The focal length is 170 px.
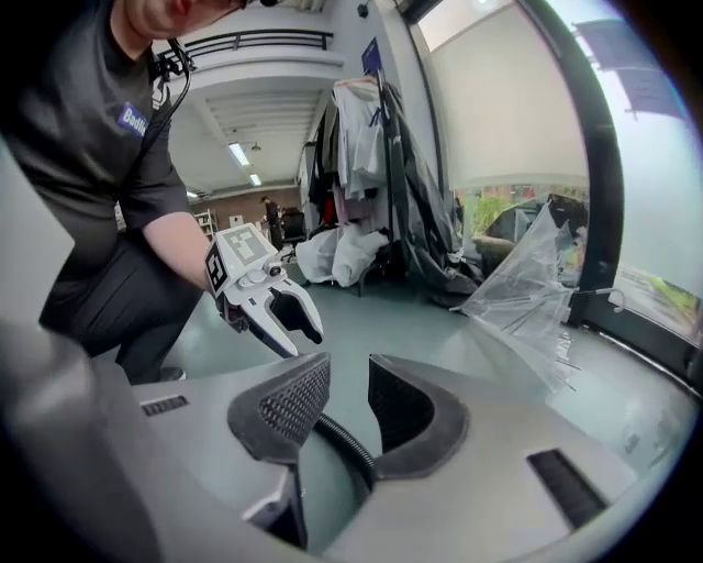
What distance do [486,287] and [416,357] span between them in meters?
0.425

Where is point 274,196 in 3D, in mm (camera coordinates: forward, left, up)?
(5606, 2786, 2991)

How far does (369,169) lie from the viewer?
0.762m

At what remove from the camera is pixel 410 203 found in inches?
26.63

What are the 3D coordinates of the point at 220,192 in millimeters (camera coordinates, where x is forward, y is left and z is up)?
(4950, 4817, 3115)

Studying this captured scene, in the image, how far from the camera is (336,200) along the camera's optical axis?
129.4 centimetres

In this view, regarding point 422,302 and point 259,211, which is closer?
point 422,302

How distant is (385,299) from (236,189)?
22.601 feet

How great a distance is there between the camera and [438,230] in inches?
27.85

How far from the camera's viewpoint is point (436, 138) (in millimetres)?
913

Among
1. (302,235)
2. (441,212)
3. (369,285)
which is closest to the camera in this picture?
(441,212)

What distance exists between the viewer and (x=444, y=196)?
3.408 ft

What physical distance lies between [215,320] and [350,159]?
1158 millimetres

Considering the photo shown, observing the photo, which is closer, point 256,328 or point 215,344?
point 256,328

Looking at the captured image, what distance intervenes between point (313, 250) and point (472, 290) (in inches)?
36.57

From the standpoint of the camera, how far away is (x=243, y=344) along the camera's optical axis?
57.9 cm

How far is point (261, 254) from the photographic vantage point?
208 millimetres

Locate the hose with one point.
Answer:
(343, 442)
